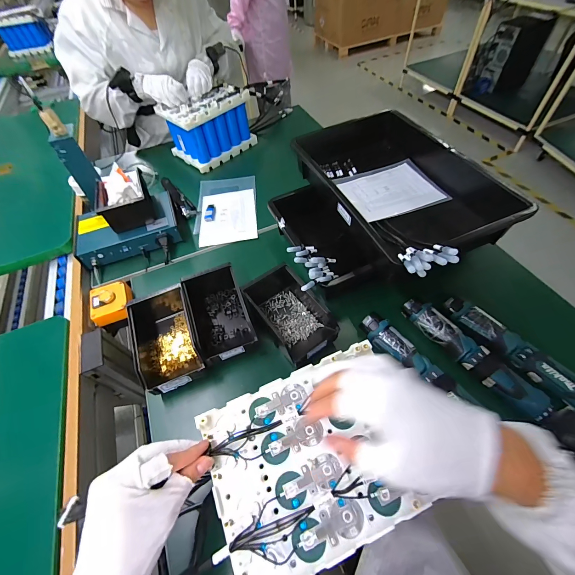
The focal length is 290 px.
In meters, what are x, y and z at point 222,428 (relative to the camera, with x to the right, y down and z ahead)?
(-0.076, 0.166, 0.338)

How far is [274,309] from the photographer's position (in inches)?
23.32

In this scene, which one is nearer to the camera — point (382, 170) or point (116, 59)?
point (382, 170)

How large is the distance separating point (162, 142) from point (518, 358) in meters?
1.18

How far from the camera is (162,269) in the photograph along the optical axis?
69.1cm

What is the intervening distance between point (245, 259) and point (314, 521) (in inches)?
20.73

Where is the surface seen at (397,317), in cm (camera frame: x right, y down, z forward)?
(21.3, 5.8, 55.7)

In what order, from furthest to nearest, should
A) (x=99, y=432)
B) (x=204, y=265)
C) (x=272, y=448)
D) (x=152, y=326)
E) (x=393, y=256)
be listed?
(x=204, y=265) → (x=152, y=326) → (x=99, y=432) → (x=393, y=256) → (x=272, y=448)

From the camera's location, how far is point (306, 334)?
1.805ft

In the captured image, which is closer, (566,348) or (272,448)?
(272,448)

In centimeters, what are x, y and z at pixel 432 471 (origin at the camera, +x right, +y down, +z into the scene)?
(10.9, 13.8, 21.5)

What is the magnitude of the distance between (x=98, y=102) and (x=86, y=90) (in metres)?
0.04

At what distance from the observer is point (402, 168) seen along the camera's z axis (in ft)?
2.31

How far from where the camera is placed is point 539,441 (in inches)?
8.89

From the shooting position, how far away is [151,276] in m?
0.68

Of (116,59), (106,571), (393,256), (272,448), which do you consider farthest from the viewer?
(116,59)

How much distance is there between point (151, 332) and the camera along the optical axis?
59.2cm

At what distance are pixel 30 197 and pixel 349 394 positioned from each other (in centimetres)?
201.9

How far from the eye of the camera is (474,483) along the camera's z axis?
202mm

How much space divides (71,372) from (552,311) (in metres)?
0.90

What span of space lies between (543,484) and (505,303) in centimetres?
49.2

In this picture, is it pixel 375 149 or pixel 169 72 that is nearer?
pixel 375 149

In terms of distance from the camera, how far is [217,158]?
915 mm
